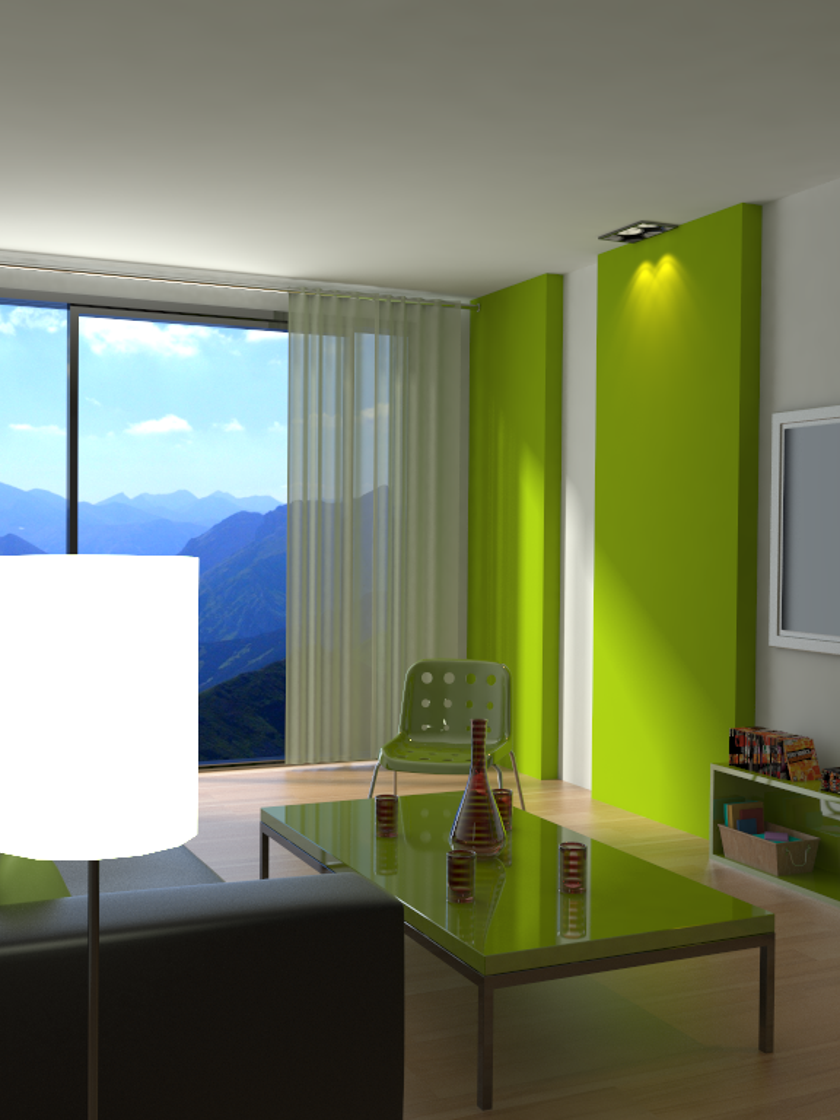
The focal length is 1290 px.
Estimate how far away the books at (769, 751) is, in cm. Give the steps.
Edges: (729, 744), (818, 763)
True size ≈ 34.9 cm
Apparent size = sqrt((818 - 729)^2 + (763 - 744)^2) = 91 px
Depth = focal length * true size / apparent size = 1290 * 34.9 / 91 = 494.7 cm
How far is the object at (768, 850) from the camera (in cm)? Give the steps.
Edges: (720, 837), (815, 859)
True size ≈ 37.4 cm
Apparent size = sqrt((815 - 720)^2 + (859 - 837)^2) = 98 px
Depth = focal length * true size / apparent size = 1290 * 37.4 / 98 = 492.3 cm
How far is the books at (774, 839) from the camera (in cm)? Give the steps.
Edges: (751, 837), (797, 837)
True size ≈ 17.4 cm
Apparent size = 797 - 751 = 46 px
Depth = focal length * true size / apparent size = 1290 * 17.4 / 46 = 488.0 cm
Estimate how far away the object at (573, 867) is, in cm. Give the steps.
Edges: (573, 841), (573, 894)
True size ≈ 13.9 cm
Apparent size = 894 - 841 = 53 px
Depth = focal length * true size / apparent size = 1290 * 13.9 / 53 = 338.3 cm
